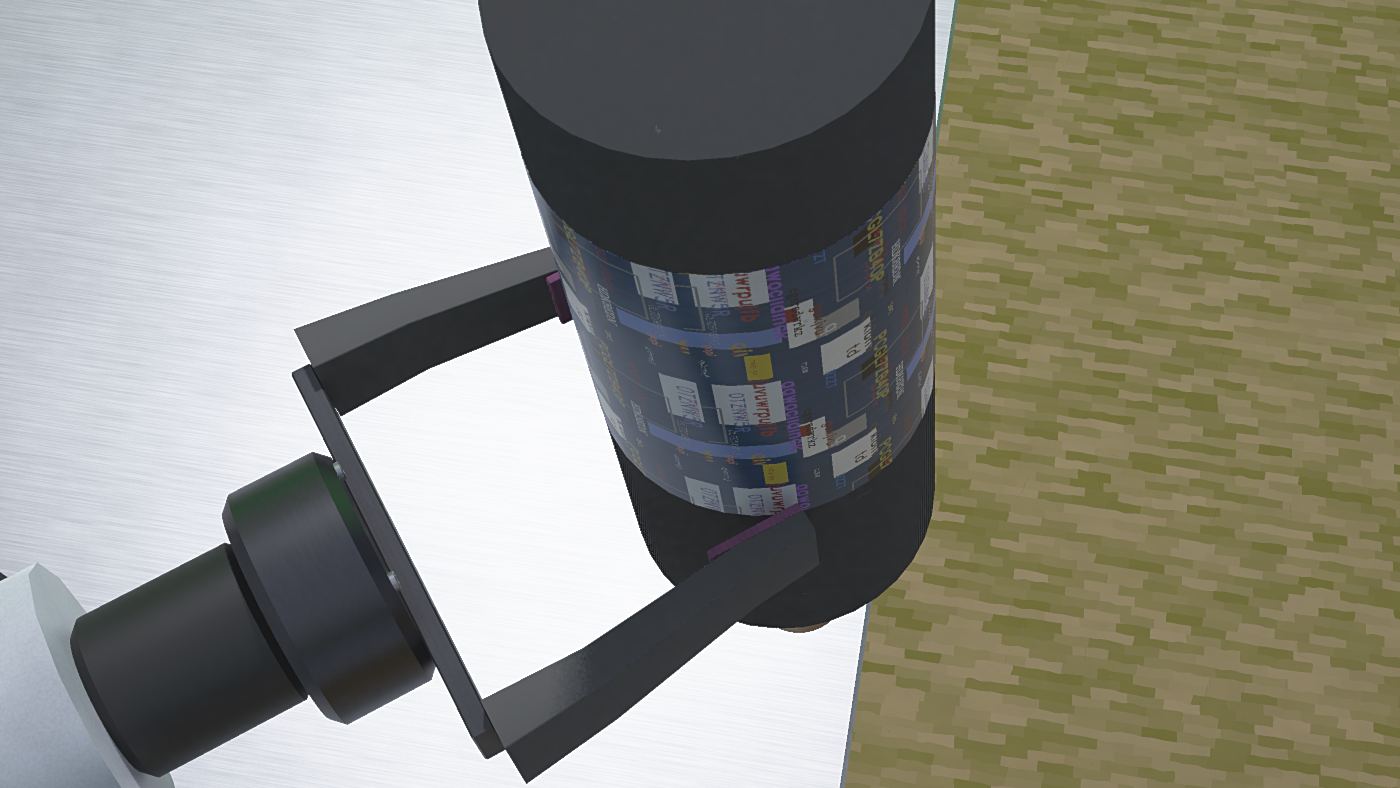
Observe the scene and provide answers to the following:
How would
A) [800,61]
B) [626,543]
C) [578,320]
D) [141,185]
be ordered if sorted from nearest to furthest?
[800,61], [578,320], [626,543], [141,185]

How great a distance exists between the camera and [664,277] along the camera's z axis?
0.400m

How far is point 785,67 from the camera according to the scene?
1.210 ft

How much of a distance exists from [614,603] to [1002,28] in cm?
141.4

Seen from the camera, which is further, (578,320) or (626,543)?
(626,543)

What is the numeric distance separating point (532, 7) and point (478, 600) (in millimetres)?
472

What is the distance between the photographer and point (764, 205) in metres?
0.376

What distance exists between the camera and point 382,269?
909mm

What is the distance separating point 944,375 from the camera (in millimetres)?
1882

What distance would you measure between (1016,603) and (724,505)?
4.276ft

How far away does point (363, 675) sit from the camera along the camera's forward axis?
47.7 cm

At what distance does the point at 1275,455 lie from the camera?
6.026 feet

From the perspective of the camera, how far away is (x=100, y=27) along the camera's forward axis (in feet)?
3.230

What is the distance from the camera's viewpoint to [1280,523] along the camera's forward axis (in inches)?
70.87

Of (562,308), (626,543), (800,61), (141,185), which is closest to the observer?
(800,61)

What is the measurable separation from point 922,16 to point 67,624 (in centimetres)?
26.4

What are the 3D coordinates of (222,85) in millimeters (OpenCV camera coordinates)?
(-231, -149, 965)

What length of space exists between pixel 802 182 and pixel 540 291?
169 millimetres

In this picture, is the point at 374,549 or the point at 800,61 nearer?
the point at 800,61

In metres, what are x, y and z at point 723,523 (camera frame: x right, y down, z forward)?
(0.006, 0.033, 0.505)

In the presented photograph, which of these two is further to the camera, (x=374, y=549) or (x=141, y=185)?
(x=141, y=185)

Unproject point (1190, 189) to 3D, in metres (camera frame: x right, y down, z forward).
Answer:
(0.491, -0.205, 1.996)

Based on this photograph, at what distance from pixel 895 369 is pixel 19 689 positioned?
0.700 ft
